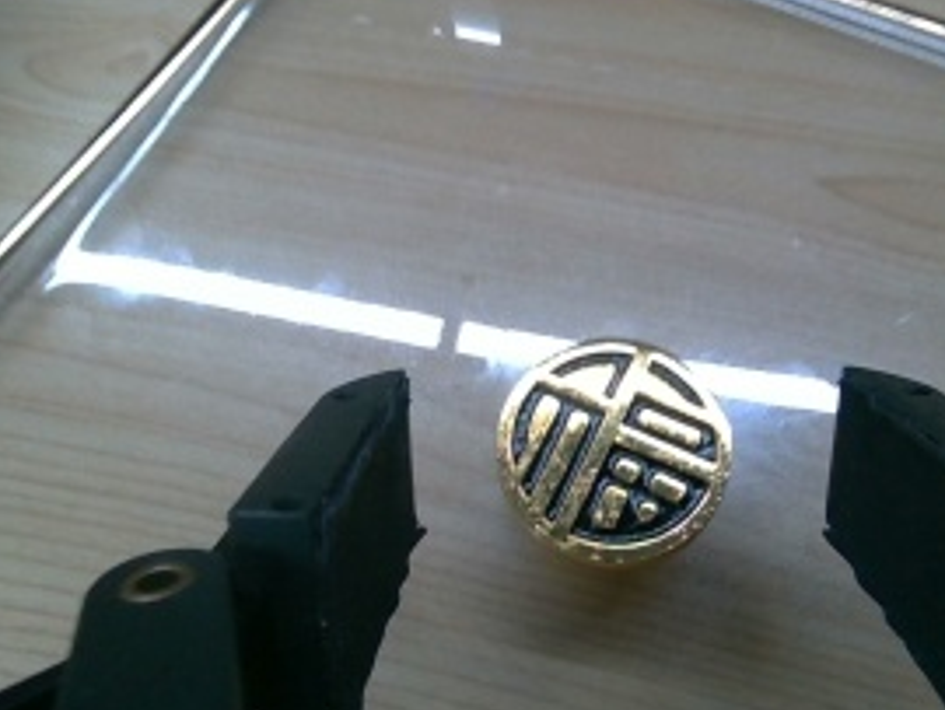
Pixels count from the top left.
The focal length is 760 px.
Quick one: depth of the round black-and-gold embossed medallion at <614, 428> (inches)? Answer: Depth: 3.6in.
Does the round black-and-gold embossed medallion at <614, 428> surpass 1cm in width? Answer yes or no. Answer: Yes.
